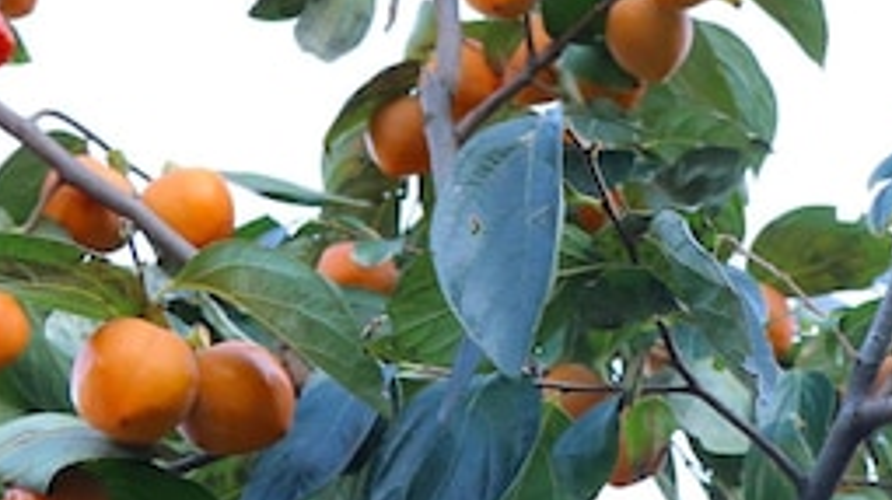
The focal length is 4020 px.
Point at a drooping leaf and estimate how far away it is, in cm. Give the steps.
Pixel: (501, 232)
Endpoints: (498, 368), (515, 117)
Span in the image = sqrt((515 - 498)^2 + (368 - 117)^2) = 252 px
Actual span ≈ 11.0 cm
Depth = focal length * actual span / span in the image = 4020 * 11.0 / 252 = 175.5 cm
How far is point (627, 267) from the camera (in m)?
1.877
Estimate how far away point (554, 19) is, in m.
2.044
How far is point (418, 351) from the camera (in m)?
1.937
